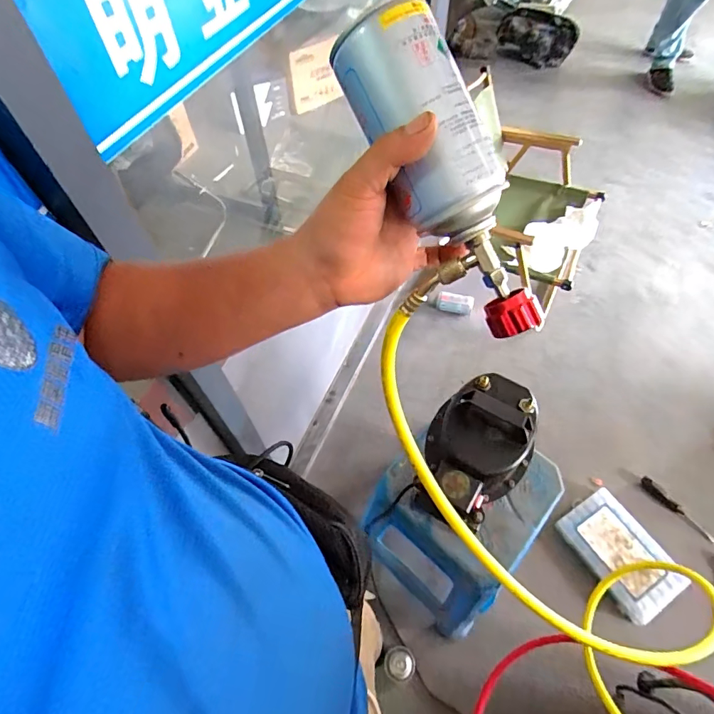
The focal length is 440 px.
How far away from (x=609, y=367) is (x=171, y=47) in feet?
5.260

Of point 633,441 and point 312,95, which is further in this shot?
point 312,95

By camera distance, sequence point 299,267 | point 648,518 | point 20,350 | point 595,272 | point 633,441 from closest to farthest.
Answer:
point 20,350 < point 299,267 < point 648,518 < point 633,441 < point 595,272

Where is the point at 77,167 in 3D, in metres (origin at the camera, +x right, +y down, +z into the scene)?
(-0.219, -0.148, 0.340)

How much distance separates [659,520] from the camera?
4.182 ft

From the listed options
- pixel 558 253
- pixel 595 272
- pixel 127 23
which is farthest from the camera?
pixel 595 272

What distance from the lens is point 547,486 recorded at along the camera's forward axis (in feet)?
2.680

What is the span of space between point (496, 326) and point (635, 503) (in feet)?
4.350

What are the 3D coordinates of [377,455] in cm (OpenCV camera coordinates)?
(6.3, 30.8, 141.2)

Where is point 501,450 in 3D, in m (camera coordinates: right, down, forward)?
(0.206, 0.132, 0.639)

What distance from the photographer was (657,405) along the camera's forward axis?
4.836 ft

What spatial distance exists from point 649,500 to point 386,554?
2.700 ft

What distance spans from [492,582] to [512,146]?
4.932 ft

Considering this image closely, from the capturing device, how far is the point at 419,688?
3.573 feet

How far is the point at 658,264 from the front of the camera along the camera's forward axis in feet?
5.887

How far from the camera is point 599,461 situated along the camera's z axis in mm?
1383

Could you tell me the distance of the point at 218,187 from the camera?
77.94 inches

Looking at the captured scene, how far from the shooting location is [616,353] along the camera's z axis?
1.593 m

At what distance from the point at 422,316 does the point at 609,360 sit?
67.9 cm

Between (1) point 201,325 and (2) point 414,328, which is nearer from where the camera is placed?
(1) point 201,325

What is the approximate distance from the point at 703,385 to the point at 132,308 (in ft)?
5.758

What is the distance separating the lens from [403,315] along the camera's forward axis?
1.060ft

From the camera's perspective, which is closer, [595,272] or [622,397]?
[622,397]
